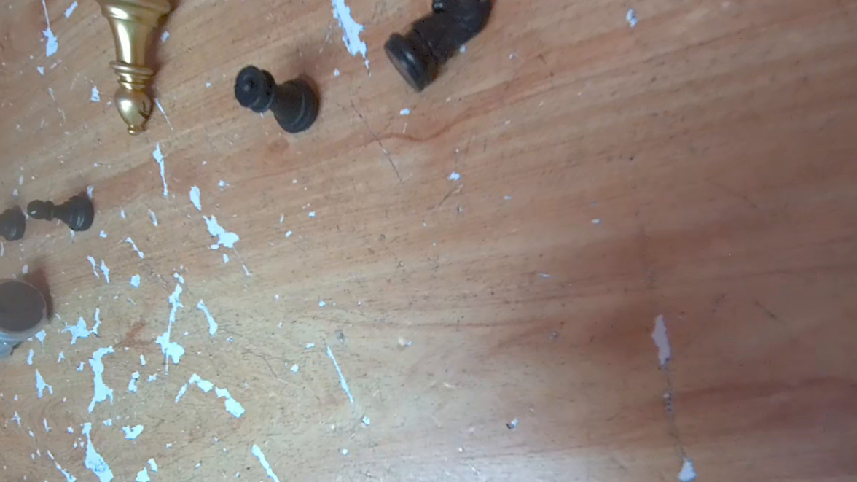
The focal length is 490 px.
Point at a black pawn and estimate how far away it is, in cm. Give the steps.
Location: (261, 95)
Edge pixels: (239, 73), (315, 117)
Apparent size = √((315 - 239)² + (117 - 73)²) = 88 px
True size ≈ 2.9 cm
Depth = focal length · true size / apparent size = 490 · 2.9 / 88 = 16.1 cm
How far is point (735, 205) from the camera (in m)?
0.125
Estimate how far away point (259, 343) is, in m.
0.196
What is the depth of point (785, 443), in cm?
12.3
